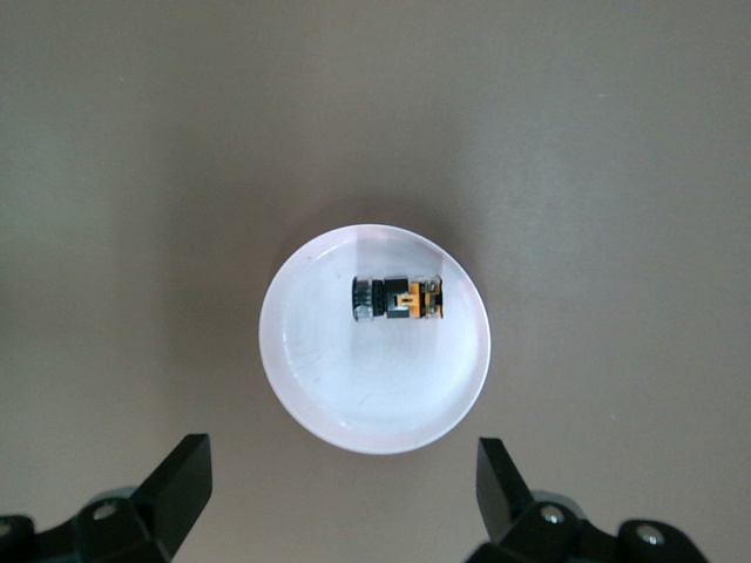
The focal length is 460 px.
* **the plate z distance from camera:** 0.378 metres
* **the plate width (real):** 0.185 metres
